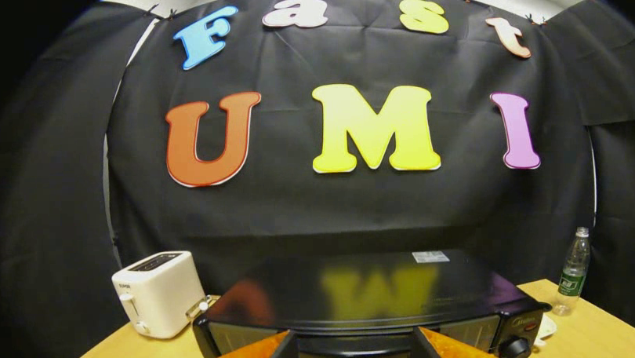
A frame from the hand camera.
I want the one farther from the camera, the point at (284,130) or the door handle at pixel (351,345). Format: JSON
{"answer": "point at (284,130)"}

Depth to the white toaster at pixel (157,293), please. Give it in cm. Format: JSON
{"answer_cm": 33.7}

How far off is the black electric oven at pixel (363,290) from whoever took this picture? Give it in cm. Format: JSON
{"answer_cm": 21.0}

